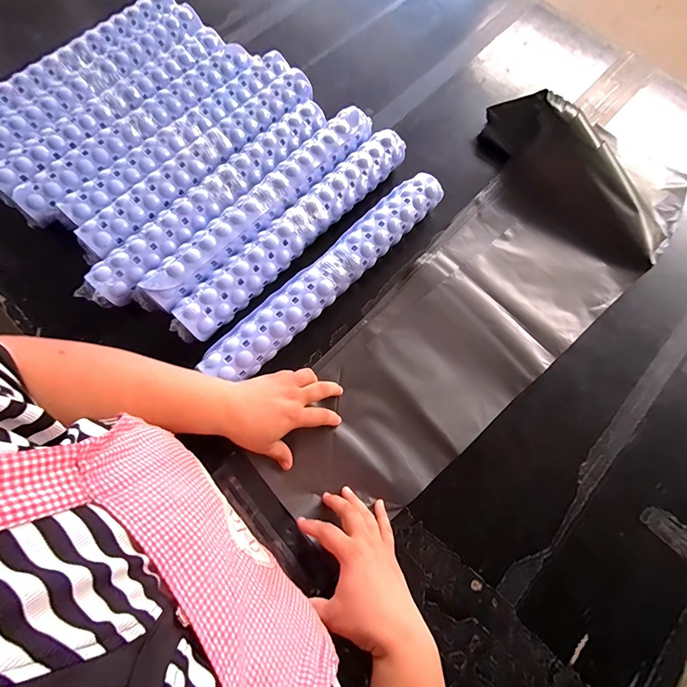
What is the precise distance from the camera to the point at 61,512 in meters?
0.205

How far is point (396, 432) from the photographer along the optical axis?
0.498 meters

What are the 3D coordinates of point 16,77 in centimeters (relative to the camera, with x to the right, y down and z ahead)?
(-55.0, -44.7, 60.8)

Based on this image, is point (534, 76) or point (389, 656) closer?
point (389, 656)

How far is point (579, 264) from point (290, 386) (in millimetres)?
494

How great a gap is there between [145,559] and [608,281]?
68.6 centimetres

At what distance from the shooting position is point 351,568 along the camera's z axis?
0.365 meters

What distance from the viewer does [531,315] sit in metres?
0.549

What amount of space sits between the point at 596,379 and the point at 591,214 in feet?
0.925

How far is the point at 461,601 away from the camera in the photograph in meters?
0.446

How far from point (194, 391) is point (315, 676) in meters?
0.269

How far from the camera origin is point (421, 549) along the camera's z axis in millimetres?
462

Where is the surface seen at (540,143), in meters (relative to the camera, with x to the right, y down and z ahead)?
(0.325, -0.330, 0.598)

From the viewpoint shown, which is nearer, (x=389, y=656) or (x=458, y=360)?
(x=389, y=656)

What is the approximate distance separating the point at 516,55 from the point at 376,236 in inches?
22.09

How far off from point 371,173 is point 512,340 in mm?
344

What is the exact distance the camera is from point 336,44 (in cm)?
71.8

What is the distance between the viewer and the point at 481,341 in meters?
0.539

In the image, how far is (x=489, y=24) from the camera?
2.492 feet

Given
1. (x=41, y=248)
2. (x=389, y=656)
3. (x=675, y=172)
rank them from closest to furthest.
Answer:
(x=389, y=656) → (x=41, y=248) → (x=675, y=172)

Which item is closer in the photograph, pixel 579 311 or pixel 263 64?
pixel 579 311

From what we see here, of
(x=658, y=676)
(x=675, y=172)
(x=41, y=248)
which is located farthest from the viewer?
(x=675, y=172)

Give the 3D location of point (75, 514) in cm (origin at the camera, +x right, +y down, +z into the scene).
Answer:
(-15.6, 10.0, 21.1)
